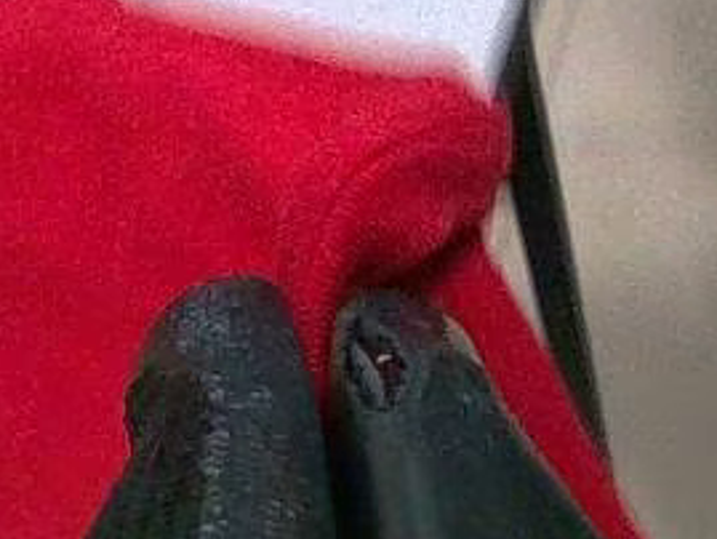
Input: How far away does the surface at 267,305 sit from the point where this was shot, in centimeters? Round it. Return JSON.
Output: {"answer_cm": 8}
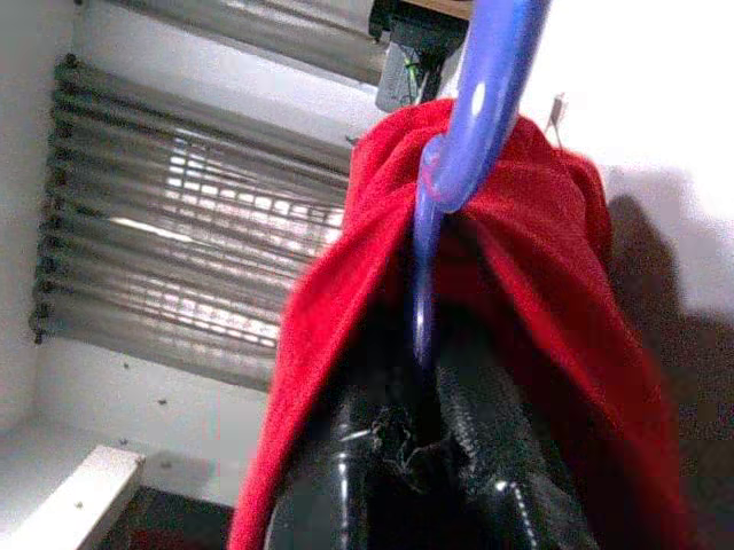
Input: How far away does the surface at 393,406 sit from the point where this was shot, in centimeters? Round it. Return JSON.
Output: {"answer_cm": 6}
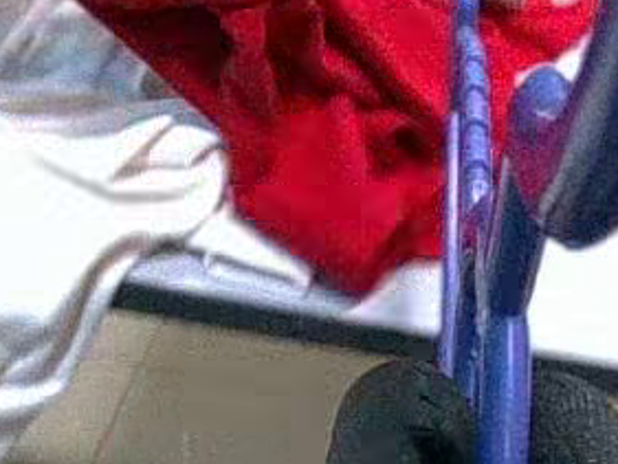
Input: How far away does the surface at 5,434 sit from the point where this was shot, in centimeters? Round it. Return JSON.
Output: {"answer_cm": 36}
